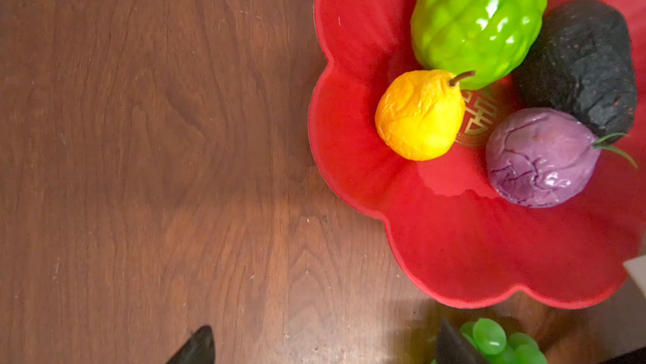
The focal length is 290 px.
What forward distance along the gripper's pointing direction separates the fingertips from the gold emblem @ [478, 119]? That'd be 145 millimetres.
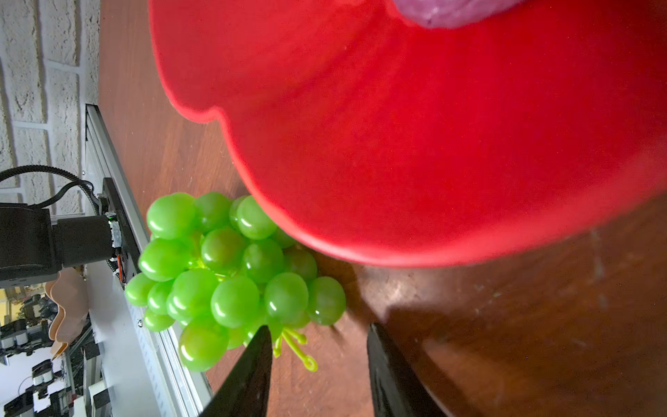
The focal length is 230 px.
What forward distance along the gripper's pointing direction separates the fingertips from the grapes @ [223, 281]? That'd be 7 millimetres.
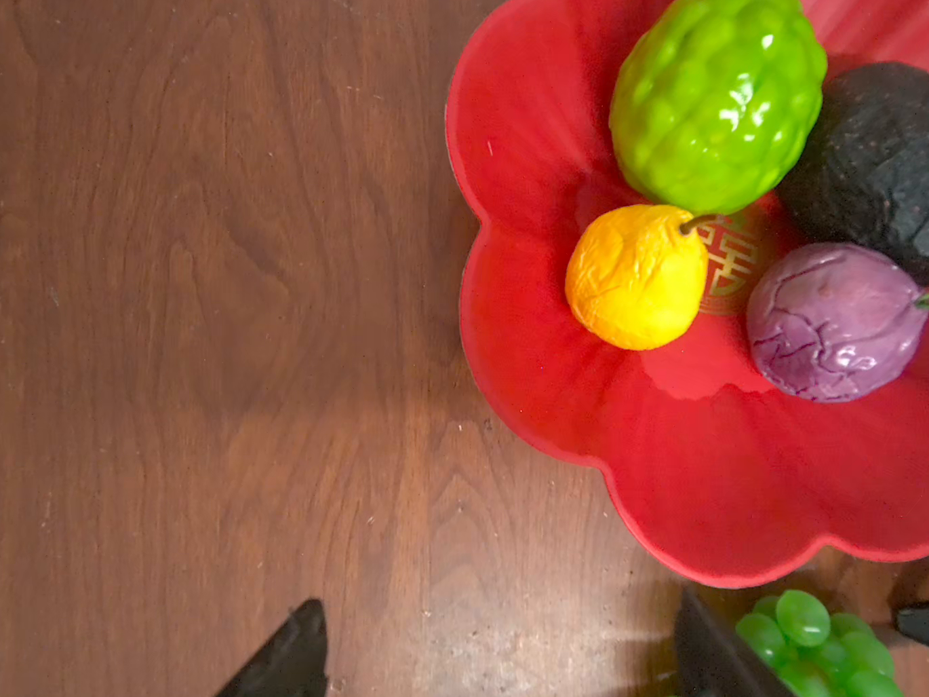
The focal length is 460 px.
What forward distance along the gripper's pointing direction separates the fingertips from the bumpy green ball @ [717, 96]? That'd be 115 millimetres.
